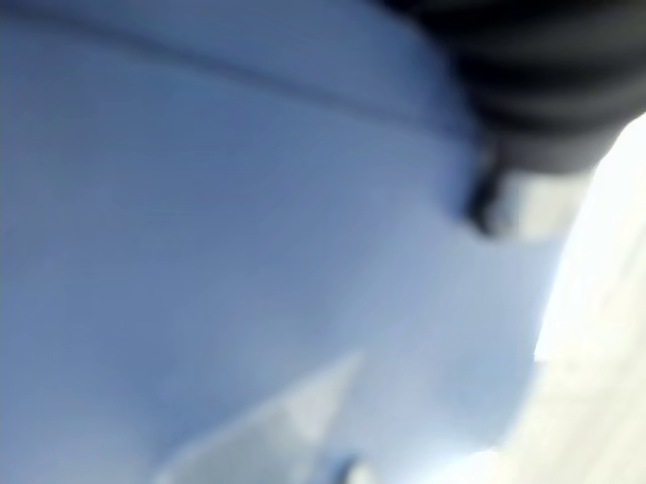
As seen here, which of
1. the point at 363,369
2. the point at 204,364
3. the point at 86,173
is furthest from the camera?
the point at 363,369

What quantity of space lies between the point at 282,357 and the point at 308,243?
0.117 ft

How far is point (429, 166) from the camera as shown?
91 mm

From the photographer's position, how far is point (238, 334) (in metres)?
0.09

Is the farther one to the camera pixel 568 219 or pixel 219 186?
pixel 568 219

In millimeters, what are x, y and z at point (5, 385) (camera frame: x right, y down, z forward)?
(-67, 26, 65)

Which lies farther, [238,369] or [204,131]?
[238,369]

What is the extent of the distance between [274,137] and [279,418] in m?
0.08

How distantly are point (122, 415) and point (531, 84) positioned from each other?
12.1 centimetres

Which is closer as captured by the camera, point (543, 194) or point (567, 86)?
point (567, 86)

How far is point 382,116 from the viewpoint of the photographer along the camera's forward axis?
0.08 meters

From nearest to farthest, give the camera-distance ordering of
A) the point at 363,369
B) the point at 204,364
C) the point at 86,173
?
the point at 86,173
the point at 204,364
the point at 363,369

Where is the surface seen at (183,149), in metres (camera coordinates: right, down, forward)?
(-0.030, -0.023, 0.065)

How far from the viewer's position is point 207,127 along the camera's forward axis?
0.07 metres

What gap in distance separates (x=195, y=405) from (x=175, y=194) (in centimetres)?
5.8

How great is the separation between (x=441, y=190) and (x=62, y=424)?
4.53 inches

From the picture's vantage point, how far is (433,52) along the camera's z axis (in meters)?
0.08

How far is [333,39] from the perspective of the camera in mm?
69

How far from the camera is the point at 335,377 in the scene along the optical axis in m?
0.11

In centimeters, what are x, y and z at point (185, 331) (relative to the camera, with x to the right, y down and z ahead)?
(-3.6, 1.8, 7.8)

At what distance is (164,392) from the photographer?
0.267ft

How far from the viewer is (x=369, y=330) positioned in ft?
0.34
